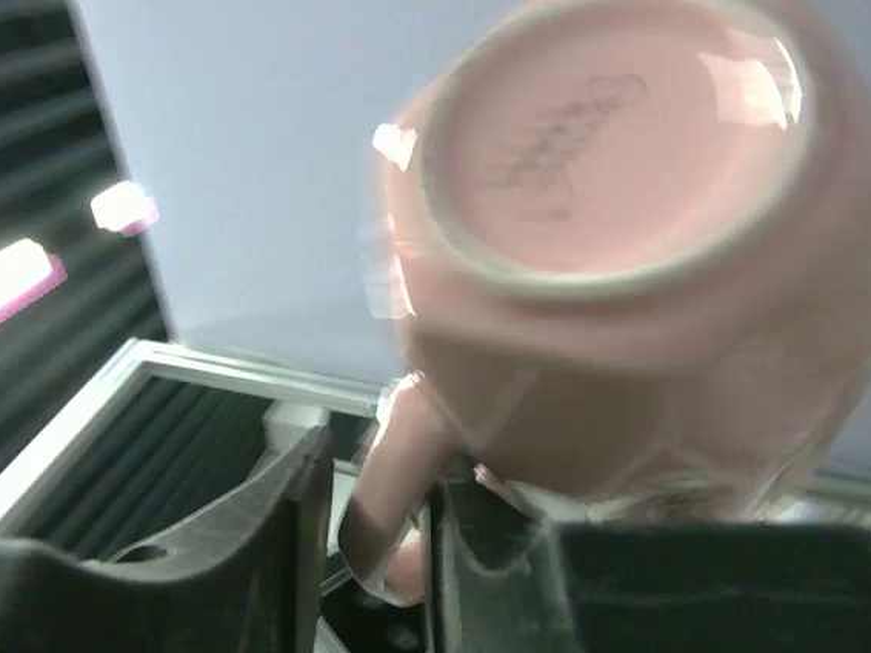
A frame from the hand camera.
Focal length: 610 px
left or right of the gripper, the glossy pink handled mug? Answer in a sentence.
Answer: From the hand's current position, the glossy pink handled mug is to the right.
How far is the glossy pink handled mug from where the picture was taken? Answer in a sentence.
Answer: The distance from the camera to the glossy pink handled mug is 3.4 inches.
